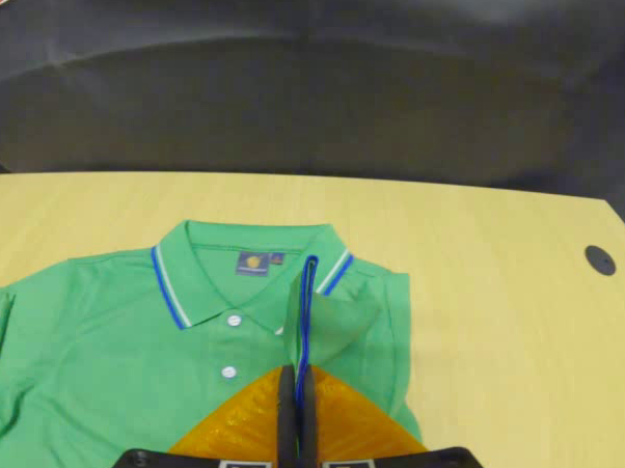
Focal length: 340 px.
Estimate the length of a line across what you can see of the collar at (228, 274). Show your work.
Physical size ≈ 15.9 cm
Opposite edges: (155, 273), (341, 278)
Size in pixels = √((341 - 155)² + (278 - 273)²) = 186 px
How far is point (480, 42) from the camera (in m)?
0.259
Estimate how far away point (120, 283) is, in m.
0.261
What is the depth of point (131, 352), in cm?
21.2
